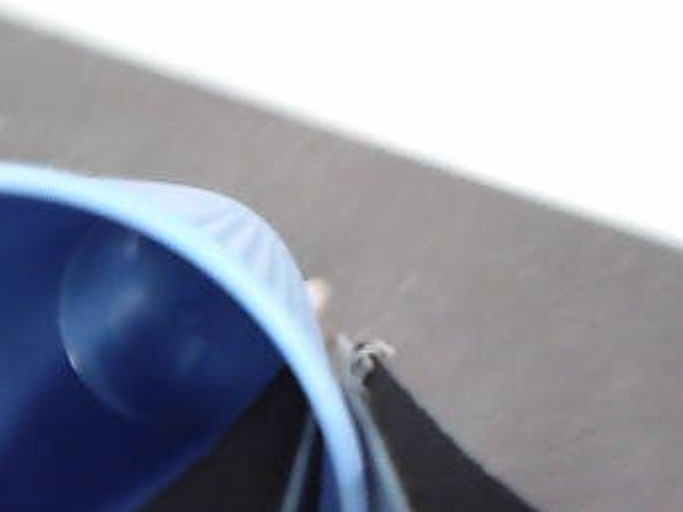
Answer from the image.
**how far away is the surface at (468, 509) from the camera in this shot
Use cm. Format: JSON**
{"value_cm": 8.8}

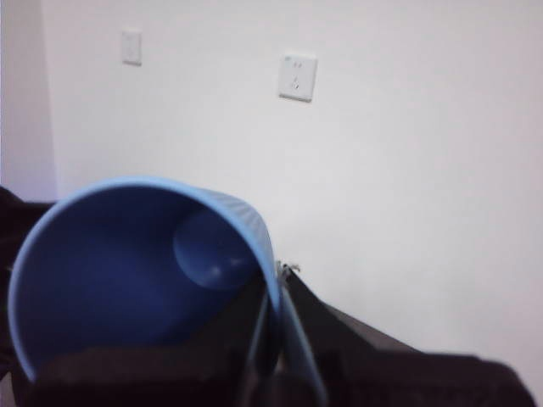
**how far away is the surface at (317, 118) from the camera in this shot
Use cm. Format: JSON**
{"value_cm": 81.1}

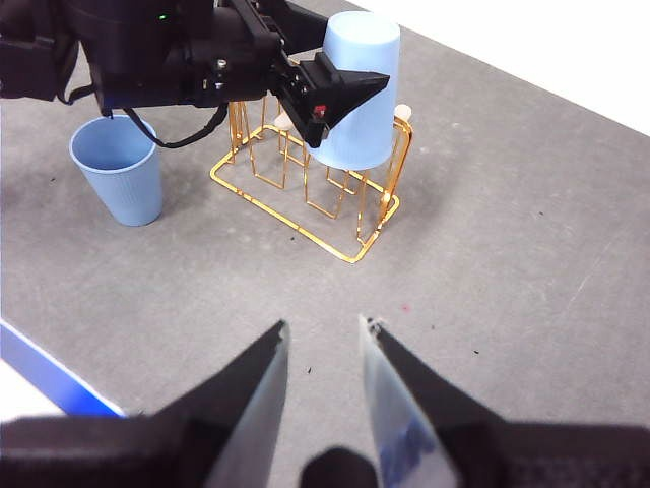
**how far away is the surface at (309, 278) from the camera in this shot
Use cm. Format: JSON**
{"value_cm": 52.8}

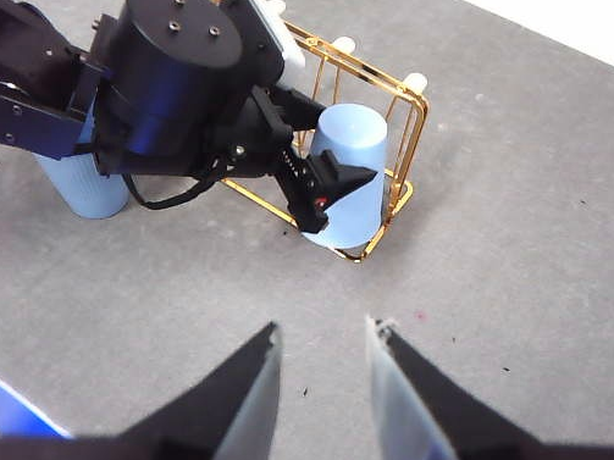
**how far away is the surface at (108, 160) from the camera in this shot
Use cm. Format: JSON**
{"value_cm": 31.4}

